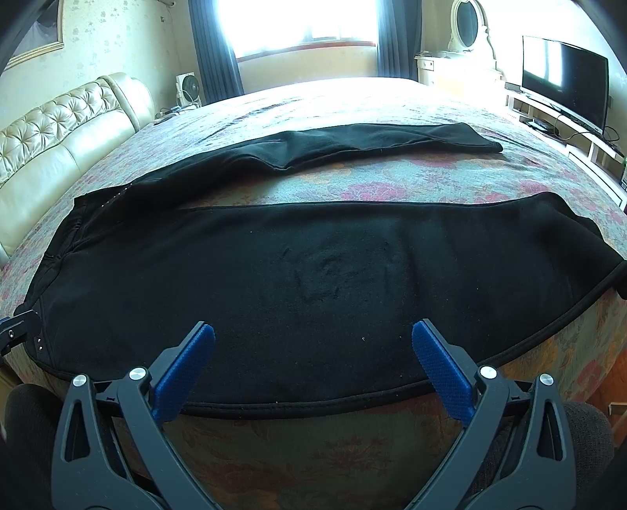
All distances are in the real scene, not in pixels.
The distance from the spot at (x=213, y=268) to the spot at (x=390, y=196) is 16.6 cm.
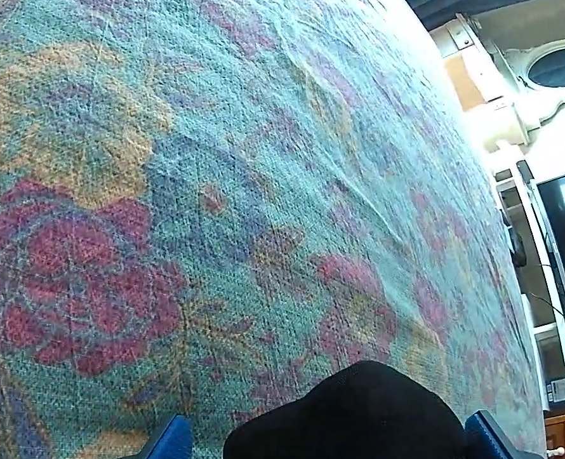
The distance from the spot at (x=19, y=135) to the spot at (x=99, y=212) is 3.7 cm.
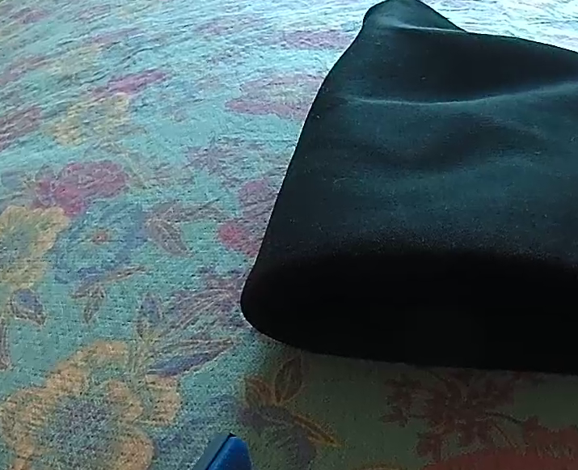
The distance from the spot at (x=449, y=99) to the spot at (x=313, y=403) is 14.4 cm.
